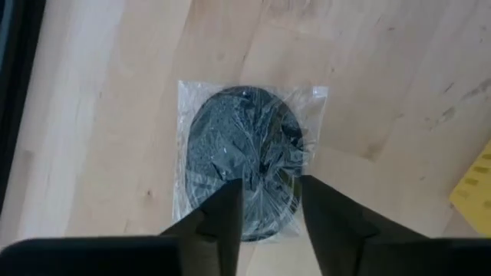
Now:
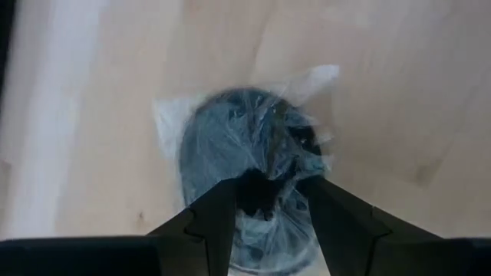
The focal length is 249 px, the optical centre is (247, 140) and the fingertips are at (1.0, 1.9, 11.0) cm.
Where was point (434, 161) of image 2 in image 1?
[380, 143]
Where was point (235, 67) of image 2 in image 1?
[229, 67]
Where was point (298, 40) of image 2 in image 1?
[280, 49]
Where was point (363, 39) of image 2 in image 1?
[329, 51]
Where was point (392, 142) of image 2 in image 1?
[350, 129]
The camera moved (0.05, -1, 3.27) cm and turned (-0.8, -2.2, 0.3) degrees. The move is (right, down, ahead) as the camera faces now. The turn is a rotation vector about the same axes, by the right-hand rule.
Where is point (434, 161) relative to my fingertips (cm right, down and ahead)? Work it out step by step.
Same point in image 1: (380, 143)
Lens distortion: small
With the camera's turn undone = (380, 143) rotated by (0.8, 2.2, -0.3) degrees = (393, 139)
Shift in x = 393 − 434 = -41 px
Pixels from centre = 393 − 247 = 146 px
Depth = (focal length × move right − pixels from centre × move ahead) ÷ shift = (249 × 0.05 − 146 × 3.27) ÷ (-41) = (12.45 − 477.42) ÷ (-41) = -464.97 ÷ (-41) = 11.3 cm
Right of the camera = (x − centre x) × depth ÷ focal length = (434 − 247) × 11.3 ÷ 249 = 8.5 cm
Down from the camera = (y − centre y) × depth ÷ focal length = (161 − 140) × 11.3 ÷ 249 = 1.0 cm
Offset = (right, down, depth) − fingertips = (8.5, 1.0, 11.3) − (1.0, 1.9, 11.0) = (7.5, -0.9, 0.3) cm
Between the fingers? no
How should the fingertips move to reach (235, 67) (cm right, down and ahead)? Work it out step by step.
Same point in image 1: (229, 67)
Lens distortion: small
With the camera's turn undone = (229, 67) rotated by (0.8, 2.2, -0.3) degrees = (238, 63)
Shift in y = 63 − 67 = -4 px, too small to triangulate
Depth by eye ≈ 12.6 cm
Right of the camera = (x − centre x) × depth ÷ focal length = (235 − 247) × 12.6 ÷ 249 = -0.6 cm
Down from the camera = (y − centre y) × depth ÷ focal length = (67 − 140) × 12.6 ÷ 249 = -3.7 cm
Offset = (right, down, depth) − fingertips = (-0.6, -3.7, 12.6) − (1.0, 1.9, 11.0) = (-1.6, -5.6, 1.6) cm
Between the fingers? no
